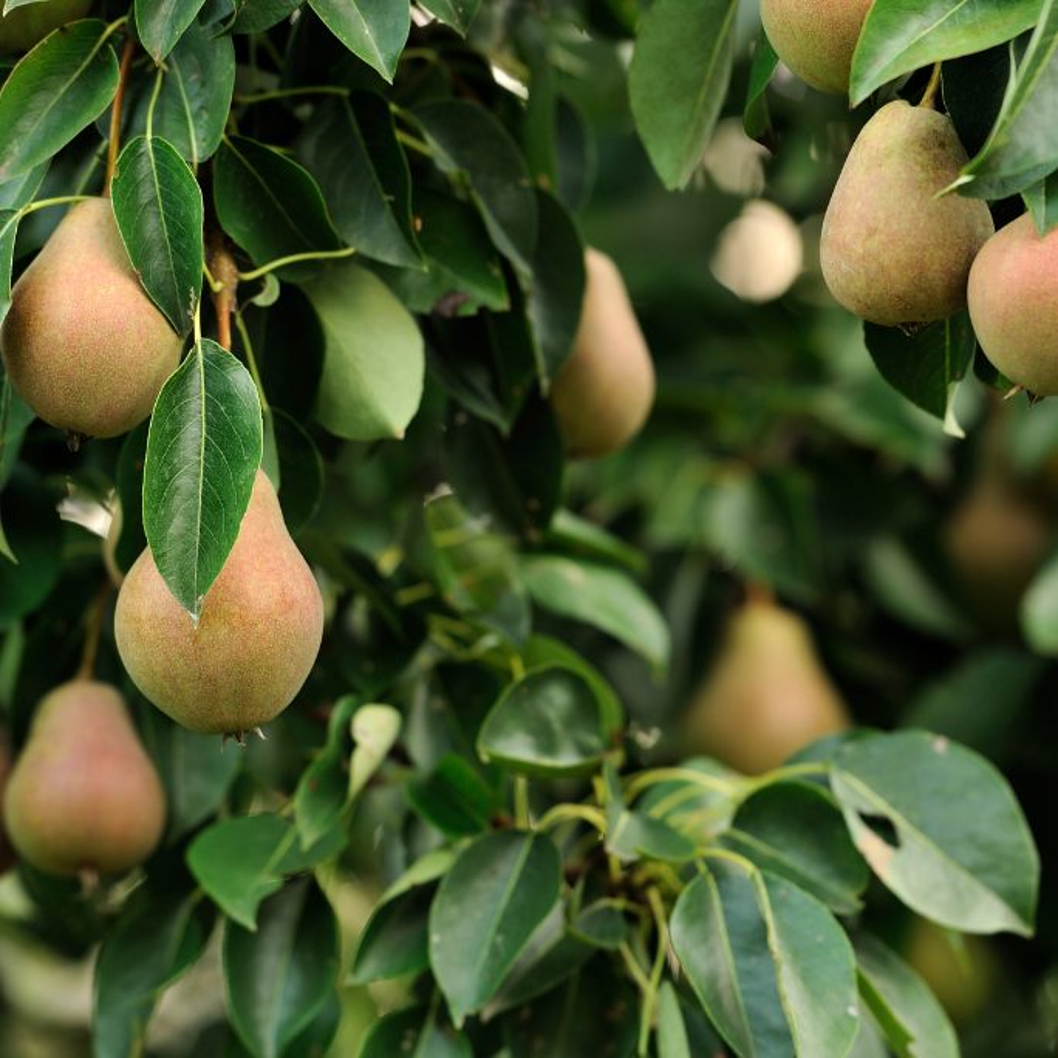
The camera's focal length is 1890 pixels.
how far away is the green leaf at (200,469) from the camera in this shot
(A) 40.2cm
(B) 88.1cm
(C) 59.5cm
C

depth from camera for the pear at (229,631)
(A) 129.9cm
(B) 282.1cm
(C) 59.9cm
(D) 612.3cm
C

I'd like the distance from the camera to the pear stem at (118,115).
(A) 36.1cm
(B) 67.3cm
B

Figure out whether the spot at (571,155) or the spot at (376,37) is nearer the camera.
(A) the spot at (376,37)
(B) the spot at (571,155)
A

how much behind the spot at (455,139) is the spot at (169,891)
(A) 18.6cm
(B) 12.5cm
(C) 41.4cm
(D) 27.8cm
B

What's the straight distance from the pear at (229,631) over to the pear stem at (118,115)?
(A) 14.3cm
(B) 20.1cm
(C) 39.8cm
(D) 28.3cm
B

